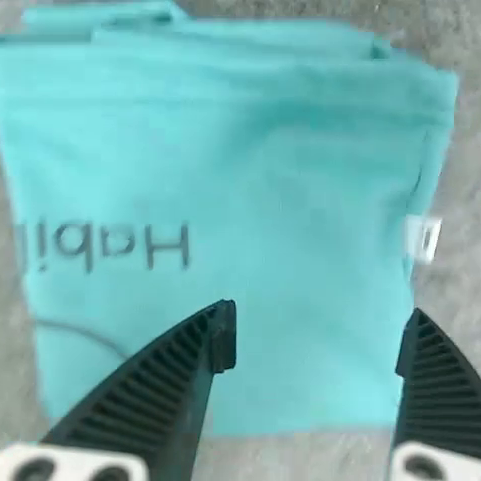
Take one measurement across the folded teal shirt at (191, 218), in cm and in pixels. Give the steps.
True size ≈ 15.0 cm
Opposite edges: (11, 203), (419, 237)
Size in the image = √((419 - 11)² + (237 - 203)²) = 409 px
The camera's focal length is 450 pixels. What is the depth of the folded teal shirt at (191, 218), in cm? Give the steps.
Distance from the camera = focal length × true size / size in the image = 450 × 15.0 / 409 = 16.5 cm
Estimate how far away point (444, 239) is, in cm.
20.5
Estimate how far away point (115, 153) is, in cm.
15.8
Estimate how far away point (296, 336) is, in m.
0.181
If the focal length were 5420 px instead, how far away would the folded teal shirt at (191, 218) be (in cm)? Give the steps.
Distance from the camera = focal length × true size / size in the image = 5420 × 15.0 / 409 = 198.8 cm
